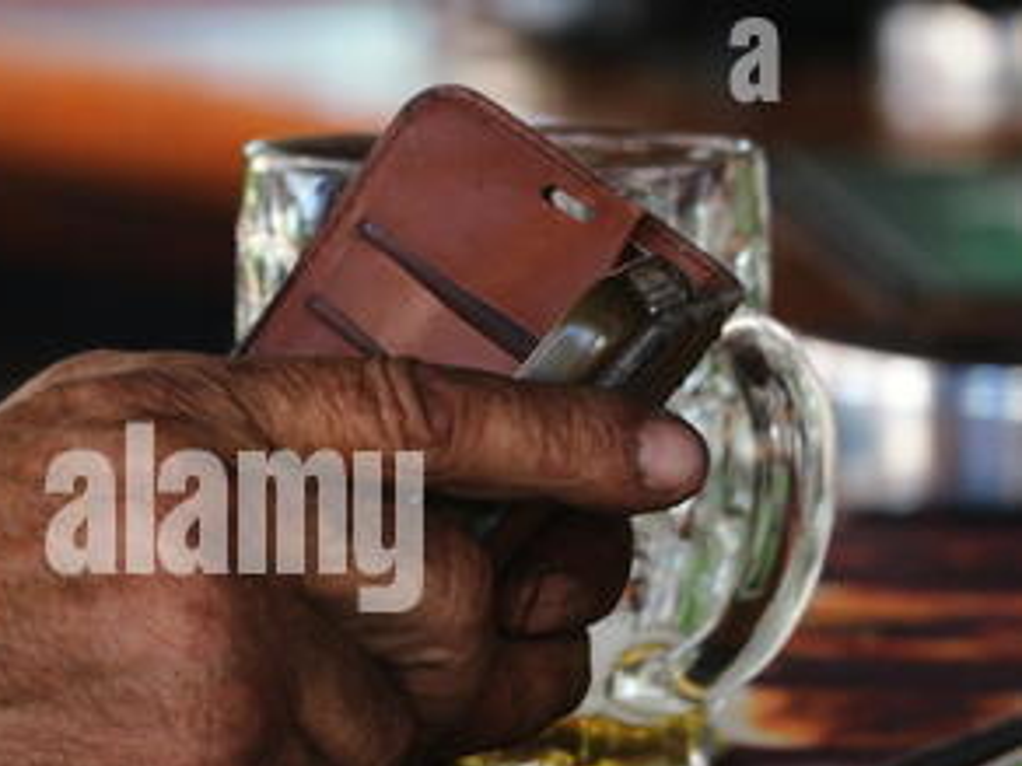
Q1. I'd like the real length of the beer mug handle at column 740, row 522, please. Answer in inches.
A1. 3.1 inches

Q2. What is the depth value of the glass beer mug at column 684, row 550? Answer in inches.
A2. 43.3 inches

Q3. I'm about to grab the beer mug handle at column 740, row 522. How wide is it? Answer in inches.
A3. 1.2 inches

